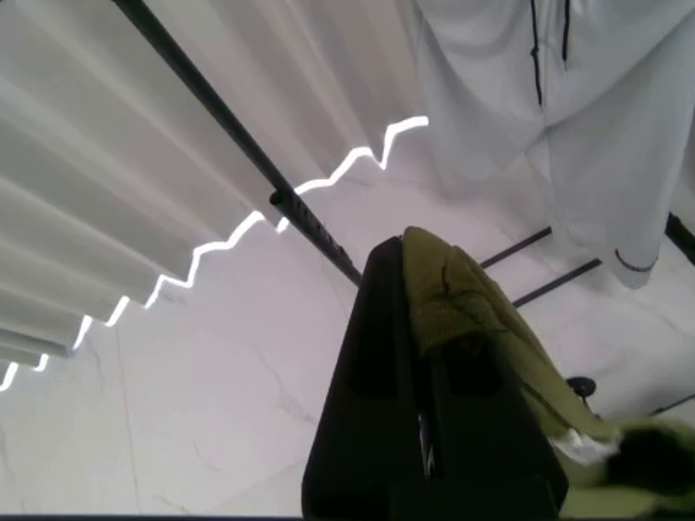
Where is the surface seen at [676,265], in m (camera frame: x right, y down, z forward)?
(0.830, 0.013, 1.140)

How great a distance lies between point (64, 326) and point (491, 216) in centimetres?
151.6

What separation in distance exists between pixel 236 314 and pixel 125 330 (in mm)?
467

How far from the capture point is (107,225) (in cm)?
141.4

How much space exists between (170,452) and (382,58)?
4.345 feet

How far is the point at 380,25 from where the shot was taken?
1.226 meters

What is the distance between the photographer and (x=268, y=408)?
1.371m

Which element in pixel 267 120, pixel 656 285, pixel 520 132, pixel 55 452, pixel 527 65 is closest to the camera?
pixel 527 65

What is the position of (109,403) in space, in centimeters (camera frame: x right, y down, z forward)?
(-80.2, 48.2, 159.1)

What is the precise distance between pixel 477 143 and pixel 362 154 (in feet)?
2.599

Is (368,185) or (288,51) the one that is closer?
(288,51)

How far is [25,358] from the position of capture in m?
1.678

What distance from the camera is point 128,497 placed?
1.417 m

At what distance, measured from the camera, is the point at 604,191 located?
0.798 m

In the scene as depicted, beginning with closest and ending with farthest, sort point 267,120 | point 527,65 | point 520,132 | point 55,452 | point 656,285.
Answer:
point 527,65 → point 520,132 → point 656,285 → point 267,120 → point 55,452

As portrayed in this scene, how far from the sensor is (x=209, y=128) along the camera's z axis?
1.284 m

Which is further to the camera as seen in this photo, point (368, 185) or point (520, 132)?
point (368, 185)

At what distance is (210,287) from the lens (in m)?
1.648

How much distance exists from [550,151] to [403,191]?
2.470ft

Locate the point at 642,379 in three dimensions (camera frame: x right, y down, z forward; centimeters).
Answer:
(68.9, 28.0, 106.1)

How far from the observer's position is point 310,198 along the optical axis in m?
1.649

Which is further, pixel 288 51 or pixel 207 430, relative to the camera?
pixel 207 430

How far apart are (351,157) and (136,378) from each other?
41.10 inches
